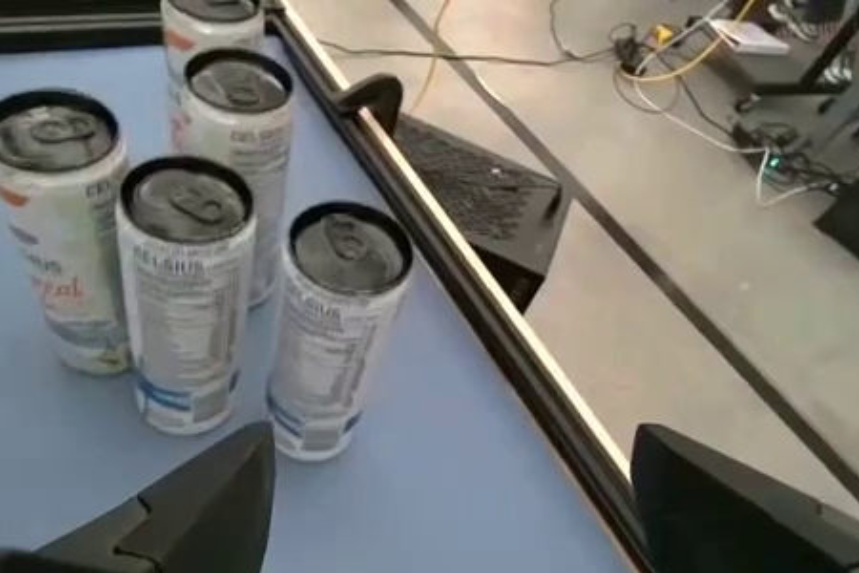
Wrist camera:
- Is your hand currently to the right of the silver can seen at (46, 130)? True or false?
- True
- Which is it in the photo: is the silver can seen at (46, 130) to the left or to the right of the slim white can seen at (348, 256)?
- Left
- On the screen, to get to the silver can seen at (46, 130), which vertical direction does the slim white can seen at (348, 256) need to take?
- Up
